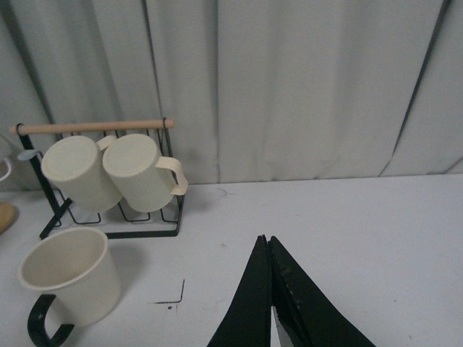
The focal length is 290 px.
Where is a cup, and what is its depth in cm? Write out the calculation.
Pixel: (69, 267)
Edges: (53, 235), (79, 326)
Apparent size = √((79 − 53)² + (326 − 235)²) = 95 px
True size ≈ 11.2 cm
Distance = focal length × true size ÷ apparent size = 290 × 11.2 ÷ 95 = 34.2 cm
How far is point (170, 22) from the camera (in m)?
0.402
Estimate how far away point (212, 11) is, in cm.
40.3
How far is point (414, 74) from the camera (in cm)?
45.2
